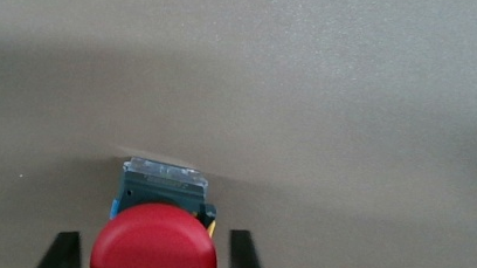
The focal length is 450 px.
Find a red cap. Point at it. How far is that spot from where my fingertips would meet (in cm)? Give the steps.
Where the fingertips would meet: at (155, 254), depth ≈ 16.4 cm
Red cap: at (152, 266), depth ≈ 13.4 cm
Forward = object depth − fingertip depth = 13.4 − 16.4 = -3.0 cm
Right of the fingertips ≈ 0.1 cm
Down from the fingertips ≈ -0.8 cm
Straight-line distance = √(forward² + right² + down²) = √((-3.0)² + 0.1² + (-0.8)²) = 3.1 cm
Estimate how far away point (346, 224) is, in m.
0.214
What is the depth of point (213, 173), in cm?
21.0
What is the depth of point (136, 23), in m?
0.203
